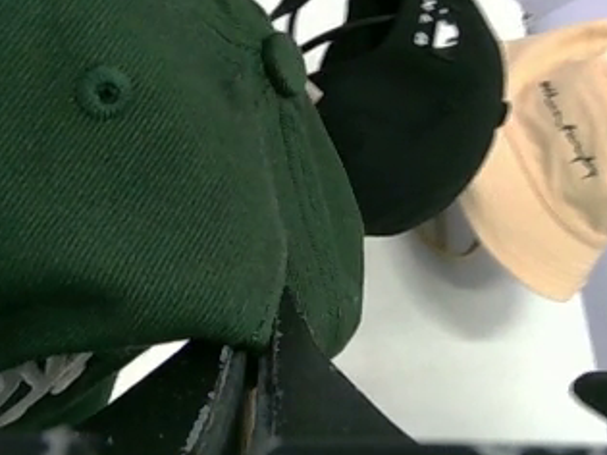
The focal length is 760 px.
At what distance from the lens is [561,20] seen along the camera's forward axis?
42.71 inches

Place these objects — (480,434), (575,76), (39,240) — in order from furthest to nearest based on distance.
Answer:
(480,434) > (575,76) > (39,240)

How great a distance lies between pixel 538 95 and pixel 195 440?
23.92 inches

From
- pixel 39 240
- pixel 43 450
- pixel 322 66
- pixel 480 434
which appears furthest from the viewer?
pixel 480 434

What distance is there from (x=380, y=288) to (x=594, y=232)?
0.187 m

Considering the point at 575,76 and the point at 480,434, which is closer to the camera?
the point at 575,76

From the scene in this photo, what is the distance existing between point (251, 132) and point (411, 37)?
0.267m

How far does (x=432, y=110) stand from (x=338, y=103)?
2.02 inches

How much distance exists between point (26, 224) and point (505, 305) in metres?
0.760

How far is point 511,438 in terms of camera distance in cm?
75.4

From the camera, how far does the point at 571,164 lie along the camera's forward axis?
1.997 feet

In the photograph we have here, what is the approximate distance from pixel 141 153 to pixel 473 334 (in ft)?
2.241

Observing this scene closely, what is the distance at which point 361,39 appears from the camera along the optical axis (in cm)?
38.5

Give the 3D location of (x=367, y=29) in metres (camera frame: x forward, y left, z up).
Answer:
(0.385, -0.033, 0.101)

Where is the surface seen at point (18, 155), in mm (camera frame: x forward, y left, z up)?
(107, 41, 10)

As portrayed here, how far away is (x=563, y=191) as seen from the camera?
2.023 ft

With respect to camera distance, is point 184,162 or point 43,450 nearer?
point 43,450

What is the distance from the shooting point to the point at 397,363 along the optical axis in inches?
26.21

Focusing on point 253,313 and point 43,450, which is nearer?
point 43,450

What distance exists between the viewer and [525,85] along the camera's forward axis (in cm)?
64.1

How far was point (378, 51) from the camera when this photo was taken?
14.90 inches

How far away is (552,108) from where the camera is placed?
61.9cm

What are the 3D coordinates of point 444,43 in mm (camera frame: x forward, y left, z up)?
(389, -72, 95)
